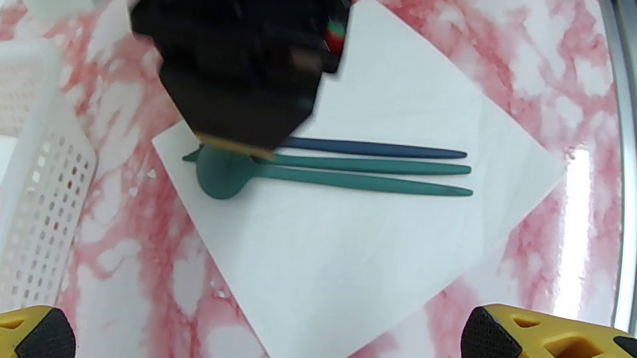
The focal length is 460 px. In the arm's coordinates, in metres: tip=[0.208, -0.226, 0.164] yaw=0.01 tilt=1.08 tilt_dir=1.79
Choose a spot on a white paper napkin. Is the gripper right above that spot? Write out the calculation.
White paper napkin: at (322, 268)
Going straight down, the gripper lands at: (348, 349)
Offset right in the image ≈ -0.012 m
Offset up in the image ≈ 0.049 m
Image right, in the arm's axes = (cos(yaw), sin(yaw)) = (cos(0.01), sin(0.01)) = (1.000, 0.010)
Image up, in the arm's axes = (-sin(yaw), cos(yaw)) = (-0.010, 1.000)
Move = offset right × image right + offset up × image up = -0.012 × (1.000, 0.010) + 0.049 × (-0.010, 1.000) = (-0.012, 0.049) m
Goal = tip + move = (0.208, -0.226) + (-0.012, 0.049) = (0.196, -0.177) m
Length of the move = √((-0.012)² + 0.049²) = 0.050 m
Lined up (within 0.02 m)? 0.050 ≥ 0.02, so no
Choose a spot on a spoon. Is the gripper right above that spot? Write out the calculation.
Spoon: at (224, 173)
Going straight down, the gripper lands at: (348, 349)
Offset right in the image ≈ -0.066 m
Offset up in the image ≈ 0.113 m
Image right, in the arm's axes = (cos(yaw), sin(yaw)) = (cos(0.01), sin(0.01)) = (1.000, 0.010)
Image up, in the arm's axes = (-sin(yaw), cos(yaw)) = (-0.010, 1.000)
Move = offset right × image right + offset up × image up = -0.066 × (1.000, 0.010) + 0.113 × (-0.010, 1.000) = (-0.067, 0.112) m
Goal = tip + move = (0.208, -0.226) + (-0.067, 0.112) = (0.141, -0.114) m
Length of the move = √((-0.067)² + 0.112²) = 0.131 m
Lined up (within 0.02 m)? 0.131 ≥ 0.02, so no
